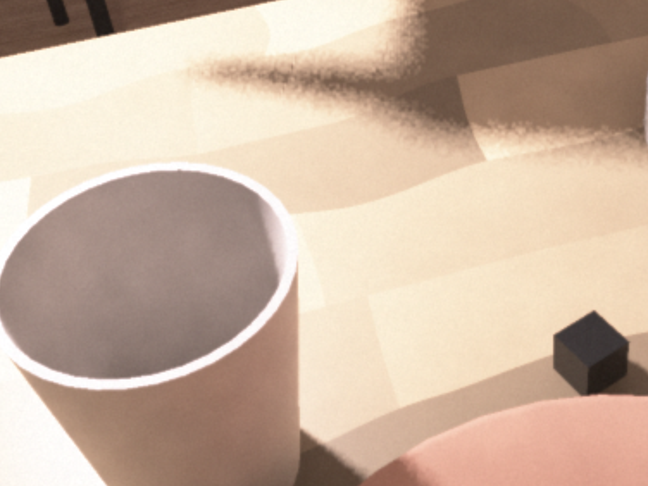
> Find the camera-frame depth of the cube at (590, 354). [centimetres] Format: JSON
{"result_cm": 41.2}
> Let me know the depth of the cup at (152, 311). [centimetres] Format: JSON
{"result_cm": 41.5}
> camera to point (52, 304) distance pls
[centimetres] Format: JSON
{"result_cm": 38.4}
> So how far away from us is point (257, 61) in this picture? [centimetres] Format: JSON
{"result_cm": 59.0}
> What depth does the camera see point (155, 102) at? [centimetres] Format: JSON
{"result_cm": 57.6}
